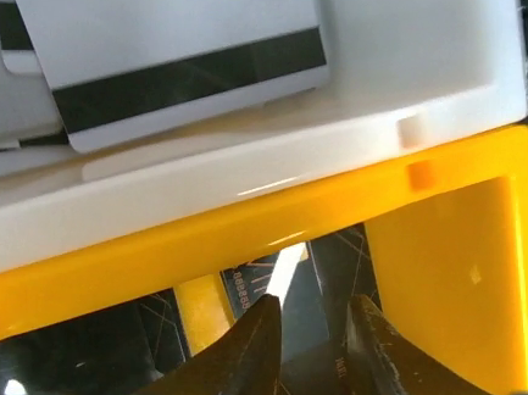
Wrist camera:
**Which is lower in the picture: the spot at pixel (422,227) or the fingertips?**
In the picture, the fingertips appear lower than the spot at pixel (422,227).

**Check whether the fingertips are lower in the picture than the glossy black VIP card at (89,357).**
No.

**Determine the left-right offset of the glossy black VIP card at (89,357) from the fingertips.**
Something like 6.9 cm to the left.

